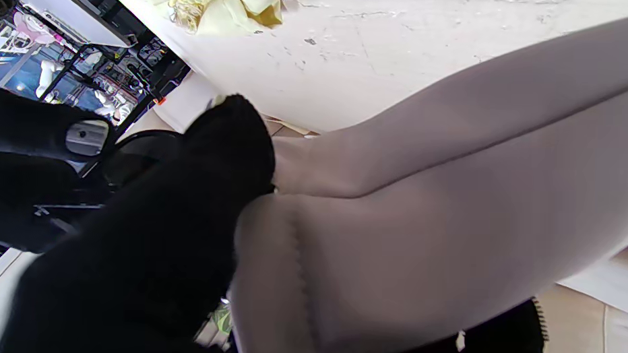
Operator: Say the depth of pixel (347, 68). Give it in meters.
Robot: 0.435 meters
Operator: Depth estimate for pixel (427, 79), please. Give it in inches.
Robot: 13.7 inches
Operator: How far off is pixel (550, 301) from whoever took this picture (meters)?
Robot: 0.355 meters
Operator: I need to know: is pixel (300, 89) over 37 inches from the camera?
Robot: nope
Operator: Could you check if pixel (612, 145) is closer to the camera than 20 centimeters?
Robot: yep
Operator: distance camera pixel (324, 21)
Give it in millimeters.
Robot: 382 millimeters
